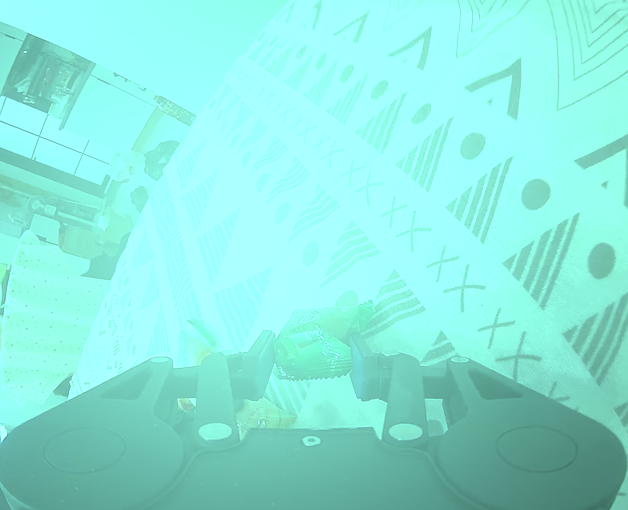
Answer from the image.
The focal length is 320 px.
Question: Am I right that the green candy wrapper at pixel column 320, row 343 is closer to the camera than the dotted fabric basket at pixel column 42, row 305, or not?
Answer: Yes.

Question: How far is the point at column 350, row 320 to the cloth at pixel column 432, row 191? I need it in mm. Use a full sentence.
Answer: The Euclidean distance from the point at column 350, row 320 to the cloth at pixel column 432, row 191 measures 88 millimetres.

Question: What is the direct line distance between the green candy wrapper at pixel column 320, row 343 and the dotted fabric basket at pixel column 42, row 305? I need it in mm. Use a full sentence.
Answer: As the crow flies, the green candy wrapper at pixel column 320, row 343 to the dotted fabric basket at pixel column 42, row 305 is 982 millimetres.

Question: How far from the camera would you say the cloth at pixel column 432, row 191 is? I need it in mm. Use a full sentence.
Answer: The cloth at pixel column 432, row 191 is at a depth of 175 millimetres.

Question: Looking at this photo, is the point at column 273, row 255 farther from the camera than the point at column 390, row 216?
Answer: Yes.

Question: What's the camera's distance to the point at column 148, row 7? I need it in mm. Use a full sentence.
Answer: The camera sees the point at column 148, row 7 at a depth of 870 millimetres.

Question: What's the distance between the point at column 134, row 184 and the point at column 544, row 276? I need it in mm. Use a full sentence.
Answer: The segment joining the point at column 134, row 184 and the point at column 544, row 276 has a length of 2508 millimetres.

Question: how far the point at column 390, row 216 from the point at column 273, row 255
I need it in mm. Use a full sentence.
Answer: A string stretched from the point at column 390, row 216 to the point at column 273, row 255 would measure 101 millimetres.

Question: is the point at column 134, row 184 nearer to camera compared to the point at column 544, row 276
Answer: No.

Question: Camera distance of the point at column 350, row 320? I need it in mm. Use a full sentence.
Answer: The z-distance from the camera to the point at column 350, row 320 is 145 millimetres.

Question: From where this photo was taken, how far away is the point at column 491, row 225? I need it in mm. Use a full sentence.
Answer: The point at column 491, row 225 sits 147 millimetres from the camera.

